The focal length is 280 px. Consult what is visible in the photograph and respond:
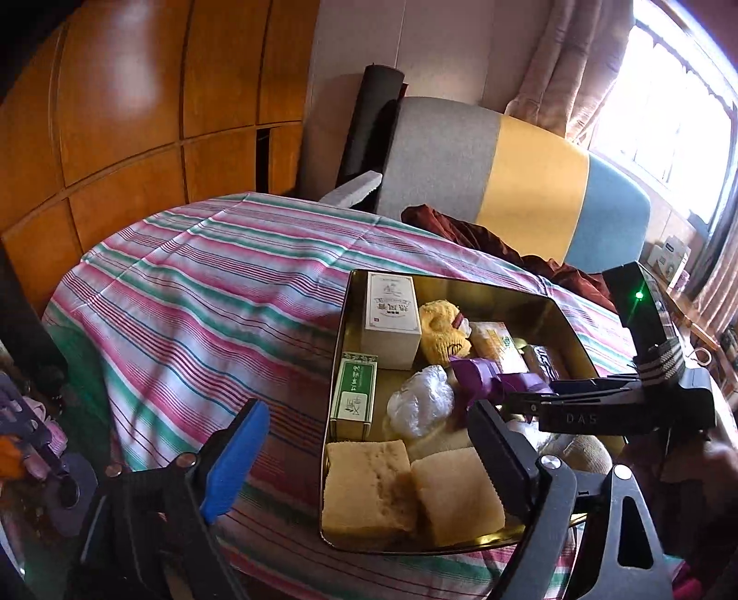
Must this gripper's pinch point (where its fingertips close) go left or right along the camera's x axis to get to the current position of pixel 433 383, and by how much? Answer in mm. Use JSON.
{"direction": "right", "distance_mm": 55}

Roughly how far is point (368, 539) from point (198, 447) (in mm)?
151

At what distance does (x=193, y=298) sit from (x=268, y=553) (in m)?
0.30

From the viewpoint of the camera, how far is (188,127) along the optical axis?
55.5cm

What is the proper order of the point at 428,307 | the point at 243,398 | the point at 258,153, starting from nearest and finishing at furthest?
1. the point at 243,398
2. the point at 428,307
3. the point at 258,153

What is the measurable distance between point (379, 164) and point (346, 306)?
3.045 ft

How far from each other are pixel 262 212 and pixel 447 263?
394 millimetres

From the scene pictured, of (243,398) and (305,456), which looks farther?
(243,398)

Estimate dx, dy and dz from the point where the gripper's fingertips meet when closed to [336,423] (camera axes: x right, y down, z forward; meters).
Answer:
(-0.023, 0.040, 0.071)

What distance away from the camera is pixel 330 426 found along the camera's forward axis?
0.20m

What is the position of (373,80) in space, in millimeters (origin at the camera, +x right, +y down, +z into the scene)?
(26, -979, 835)

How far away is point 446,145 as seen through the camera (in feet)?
2.76

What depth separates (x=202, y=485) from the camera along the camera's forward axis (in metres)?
0.06

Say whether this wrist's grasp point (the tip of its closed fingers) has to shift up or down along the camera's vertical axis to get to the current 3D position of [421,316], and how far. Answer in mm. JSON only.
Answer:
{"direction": "up", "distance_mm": 41}

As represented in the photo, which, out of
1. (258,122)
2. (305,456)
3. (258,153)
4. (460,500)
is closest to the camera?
(460,500)

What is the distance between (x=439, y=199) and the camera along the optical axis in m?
0.94

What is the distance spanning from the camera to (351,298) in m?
0.31

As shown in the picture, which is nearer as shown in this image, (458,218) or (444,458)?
(444,458)

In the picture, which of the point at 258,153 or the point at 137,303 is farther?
the point at 258,153

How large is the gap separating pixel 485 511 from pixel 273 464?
0.522 ft

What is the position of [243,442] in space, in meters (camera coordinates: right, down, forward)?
(-0.044, 0.043, 0.088)

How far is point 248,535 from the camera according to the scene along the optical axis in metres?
0.15

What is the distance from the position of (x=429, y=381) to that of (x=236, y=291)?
10.59 inches

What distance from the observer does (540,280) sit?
1.537 ft

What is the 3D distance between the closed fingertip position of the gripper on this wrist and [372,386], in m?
0.10

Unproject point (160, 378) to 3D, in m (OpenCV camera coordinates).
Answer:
(-0.202, 0.055, 0.221)

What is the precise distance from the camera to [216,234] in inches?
18.24
